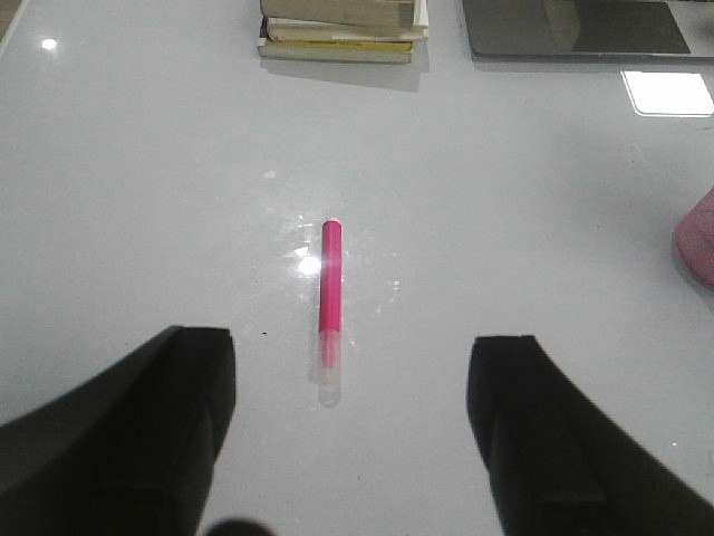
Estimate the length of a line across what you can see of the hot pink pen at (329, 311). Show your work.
Real span ≈ 12.7 cm
Endpoints: (329, 220), (329, 383)
Apparent span = 383 − 220 = 163 px
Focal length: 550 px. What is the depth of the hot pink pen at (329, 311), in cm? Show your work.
Distance = focal length × real span / apparent span = 550 × 12.7 / 163 = 42.9 cm
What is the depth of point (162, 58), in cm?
54.7
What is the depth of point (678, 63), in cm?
55.7
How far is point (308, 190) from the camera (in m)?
0.464
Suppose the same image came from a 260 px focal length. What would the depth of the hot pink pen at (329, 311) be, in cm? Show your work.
Distance = focal length × real span / apparent span = 260 × 12.7 / 163 = 20.3 cm
